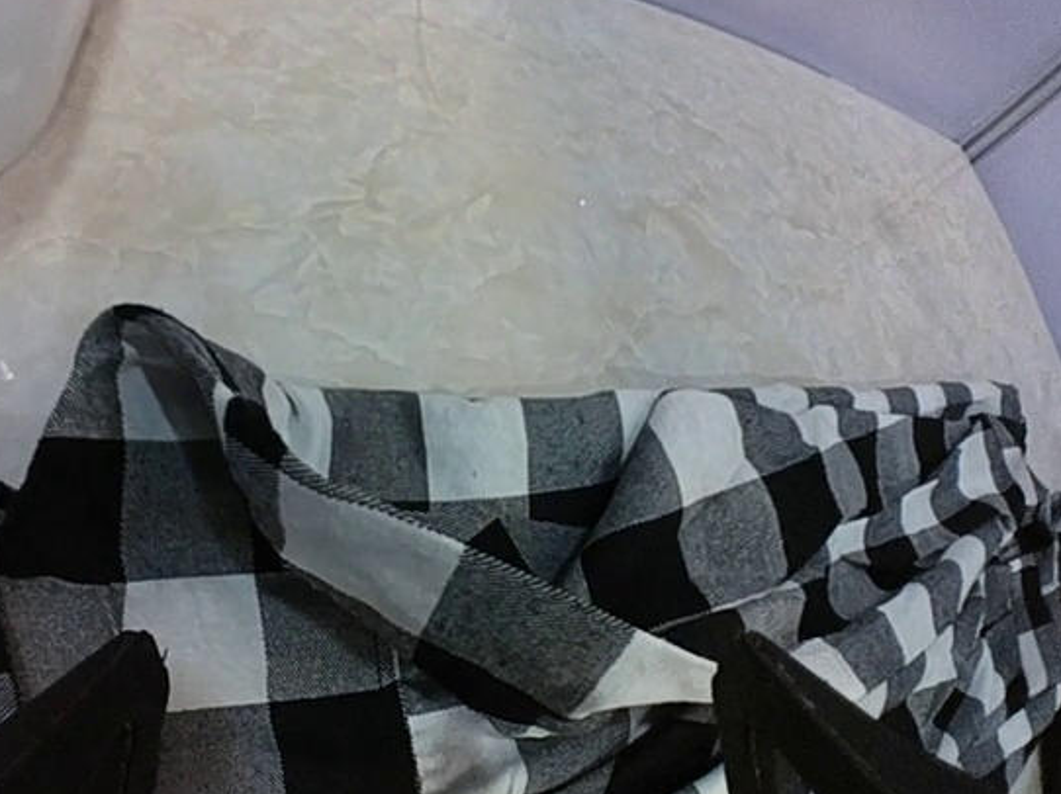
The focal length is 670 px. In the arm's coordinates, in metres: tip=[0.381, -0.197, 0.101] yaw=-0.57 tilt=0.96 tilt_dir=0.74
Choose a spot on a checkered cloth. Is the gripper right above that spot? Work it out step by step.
Checkered cloth: at (423, 603)
Spot straight below the gripper: (323, 666)
Offset right in the image ≈ 0.011 m
Offset up in the image ≈ 0.015 m
Image right, in the arm's axes = (cos(yaw), sin(yaw)) = (cos(-0.57), sin(-0.57)) = (0.842, -0.540)
Image up, in the arm's axes = (-sin(yaw), cos(yaw)) = (0.540, 0.842)
Move = offset right * image right + offset up * image up = 0.011 * (0.842, -0.540) + 0.015 * (0.540, 0.842) = (0.017, 0.007) m
Goal = tip + move = (0.381, -0.197) + (0.017, 0.007) = (0.398, -0.190) m
Distance to move = sqrt(0.017^2 + 0.007^2) = 0.018 m
Lined up (within 0.02 m)? 0.018 < 0.02, so yes
